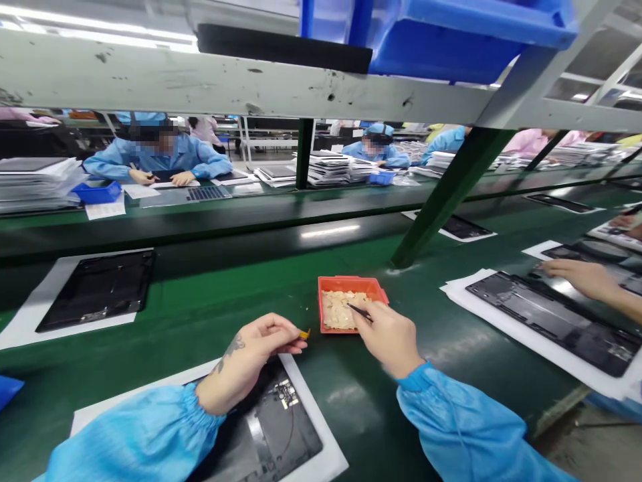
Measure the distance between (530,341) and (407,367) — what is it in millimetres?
310

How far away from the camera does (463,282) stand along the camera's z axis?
55.4 centimetres

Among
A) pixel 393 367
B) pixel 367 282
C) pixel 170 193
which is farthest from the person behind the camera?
pixel 170 193

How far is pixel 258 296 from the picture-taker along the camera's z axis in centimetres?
45.0

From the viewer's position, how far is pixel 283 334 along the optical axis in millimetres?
259

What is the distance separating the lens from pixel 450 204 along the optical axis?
41.9cm

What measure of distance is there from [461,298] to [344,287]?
26.0cm

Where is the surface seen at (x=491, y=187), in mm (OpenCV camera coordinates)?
(1495, -630, 2006)

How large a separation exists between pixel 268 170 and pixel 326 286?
1003mm

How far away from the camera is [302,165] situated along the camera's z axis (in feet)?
3.057

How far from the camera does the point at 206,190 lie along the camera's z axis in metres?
0.963

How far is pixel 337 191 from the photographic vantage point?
1231mm

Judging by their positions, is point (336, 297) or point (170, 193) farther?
point (170, 193)

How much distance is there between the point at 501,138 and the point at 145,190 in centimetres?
121.5

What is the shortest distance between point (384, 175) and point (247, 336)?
4.152 ft

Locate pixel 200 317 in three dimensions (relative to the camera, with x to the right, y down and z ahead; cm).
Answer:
(-23.5, 19.7, 39.5)

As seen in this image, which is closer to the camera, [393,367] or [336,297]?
[393,367]

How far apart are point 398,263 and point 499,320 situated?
0.232 m

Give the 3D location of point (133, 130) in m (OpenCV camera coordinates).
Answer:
(-0.816, -0.638, 0.843)

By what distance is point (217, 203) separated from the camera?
0.890 meters

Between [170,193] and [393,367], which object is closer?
[393,367]

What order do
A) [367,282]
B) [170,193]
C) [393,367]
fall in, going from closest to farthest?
1. [393,367]
2. [367,282]
3. [170,193]

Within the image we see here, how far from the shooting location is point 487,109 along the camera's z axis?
0.321 metres
